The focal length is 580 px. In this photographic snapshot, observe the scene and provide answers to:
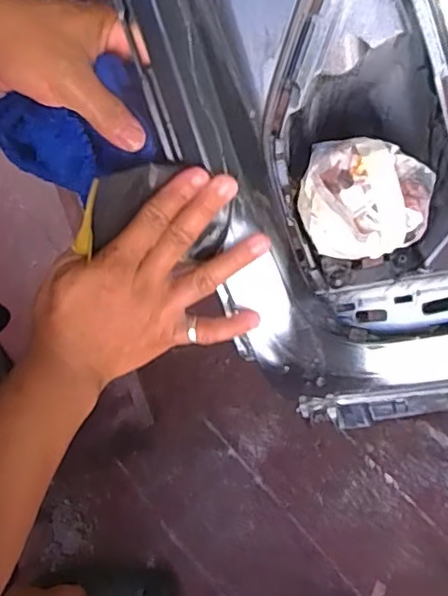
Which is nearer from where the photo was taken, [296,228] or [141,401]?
[296,228]

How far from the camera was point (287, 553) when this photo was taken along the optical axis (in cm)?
116.2

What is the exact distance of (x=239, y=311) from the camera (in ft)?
1.446

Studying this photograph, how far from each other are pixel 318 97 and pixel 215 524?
0.960m

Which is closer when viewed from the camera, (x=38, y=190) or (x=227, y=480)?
(x=227, y=480)

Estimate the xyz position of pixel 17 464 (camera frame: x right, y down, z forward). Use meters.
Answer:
(-0.129, 0.104, 0.352)

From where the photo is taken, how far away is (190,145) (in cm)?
41.7

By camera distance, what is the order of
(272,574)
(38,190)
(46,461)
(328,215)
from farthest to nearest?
1. (38,190)
2. (272,574)
3. (328,215)
4. (46,461)

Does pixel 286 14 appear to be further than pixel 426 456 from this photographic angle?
No

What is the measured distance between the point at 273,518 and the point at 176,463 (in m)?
0.224

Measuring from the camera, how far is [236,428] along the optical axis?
123.3 centimetres

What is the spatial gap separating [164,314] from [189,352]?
2.936 ft

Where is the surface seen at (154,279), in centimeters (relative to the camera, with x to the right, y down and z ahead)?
(-4.9, -1.2, 40.2)

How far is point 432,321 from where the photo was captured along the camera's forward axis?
516 mm

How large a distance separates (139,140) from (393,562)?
3.452ft

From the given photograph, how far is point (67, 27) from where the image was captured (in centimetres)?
36.7

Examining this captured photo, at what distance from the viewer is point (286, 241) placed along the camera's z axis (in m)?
0.469

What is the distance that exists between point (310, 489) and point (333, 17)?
98.4 cm

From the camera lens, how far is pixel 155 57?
15.55 inches

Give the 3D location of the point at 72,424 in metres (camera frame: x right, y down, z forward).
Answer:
(-0.105, 0.087, 0.395)

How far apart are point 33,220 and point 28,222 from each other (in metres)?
0.015

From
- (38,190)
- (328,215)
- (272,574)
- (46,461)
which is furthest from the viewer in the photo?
(38,190)

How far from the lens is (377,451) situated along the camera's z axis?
1.219m
